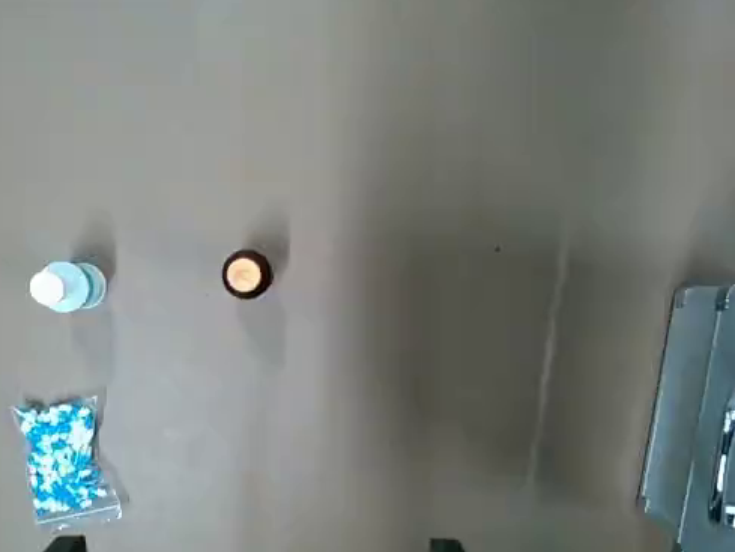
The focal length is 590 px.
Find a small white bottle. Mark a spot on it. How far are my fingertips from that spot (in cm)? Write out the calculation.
Where the fingertips would meet: pixel (261, 548), depth ≈ 15.6 cm
Small white bottle: pixel (65, 286), depth ≈ 50.8 cm
Ahead = object depth − fingertip depth = 50.8 − 15.6 = 35.2 cm
Right of the fingertips ≈ -19.0 cm
Down from the fingertips ≈ -11.4 cm
Total distance = √(ahead² + right² + down²) = √(35.2² + (-19.0)² + (-11.4)²) = 41.6 cm
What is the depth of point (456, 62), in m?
0.571
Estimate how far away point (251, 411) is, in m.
0.616
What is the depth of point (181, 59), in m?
0.567
